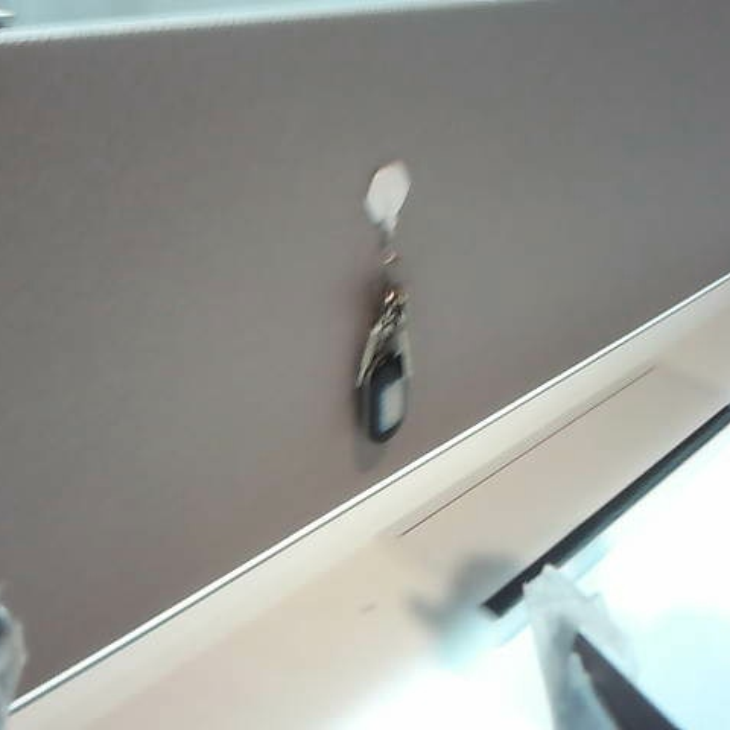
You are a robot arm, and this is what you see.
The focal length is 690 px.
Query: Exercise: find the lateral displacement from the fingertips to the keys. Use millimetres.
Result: Lining my fingers up with the keys takes a sideways move of 32 mm right.
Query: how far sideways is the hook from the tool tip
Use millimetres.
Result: The left/right displacement of the hook relative to the tool tip is 32 mm right.
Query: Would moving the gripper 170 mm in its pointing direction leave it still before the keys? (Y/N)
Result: Y
